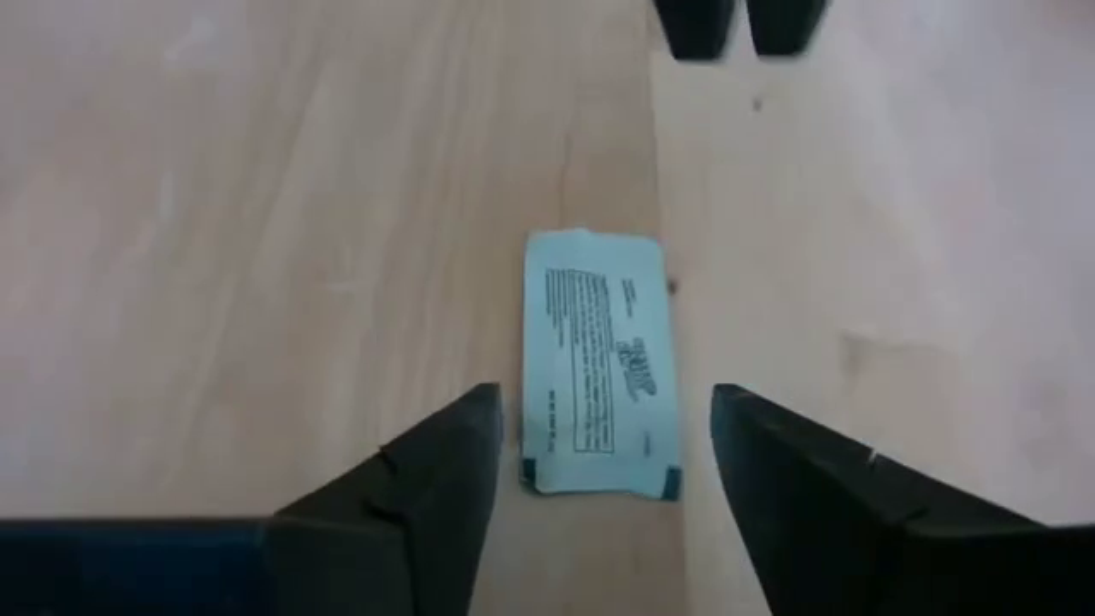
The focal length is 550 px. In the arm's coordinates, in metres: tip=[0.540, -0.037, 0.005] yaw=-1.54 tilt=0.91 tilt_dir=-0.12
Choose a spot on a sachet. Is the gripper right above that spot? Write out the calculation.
Sachet: pixel (597, 363)
Where the gripper would land: (598, 410)
Error right in the image ≈ 0.000 m
Error up in the image ≈ 0.010 m
Image right, in the arm's axes = (cos(yaw), sin(yaw)) = (cos(-1.54), sin(-1.54)) = (0.031, -1.000)
Image up, in the arm's axes = (-sin(yaw), cos(yaw)) = (1.000, 0.031)
Move = error right * image right + error up * image up = 0.000 * (0.031, -1.000) + 0.010 * (1.000, 0.031) = (0.010, 0.000) m
Goal = tip + move = (0.540, -0.037) + (0.010, 0.000) = (0.550, -0.037) m
Distance to move = sqrt(0.010^2 + 0.000^2) = 0.010 m
Lined up (within 0.02 m)? 0.010 < 0.02, so yes
